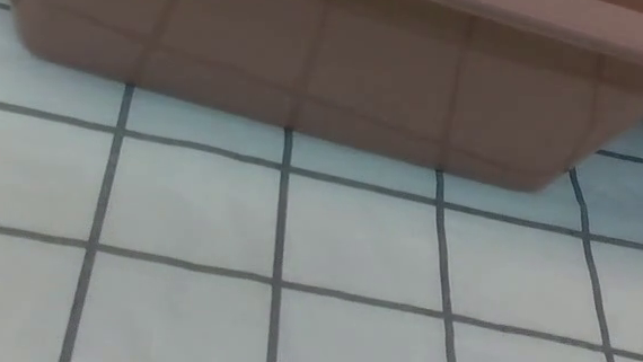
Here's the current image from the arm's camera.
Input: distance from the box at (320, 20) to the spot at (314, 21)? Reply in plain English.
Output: My estimate is 0.2 cm.
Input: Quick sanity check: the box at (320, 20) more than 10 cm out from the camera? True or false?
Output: True
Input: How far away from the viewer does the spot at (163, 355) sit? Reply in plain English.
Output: Approximately 24.0 cm.
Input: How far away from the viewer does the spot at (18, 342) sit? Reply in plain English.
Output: I'd estimate 23.1 cm.
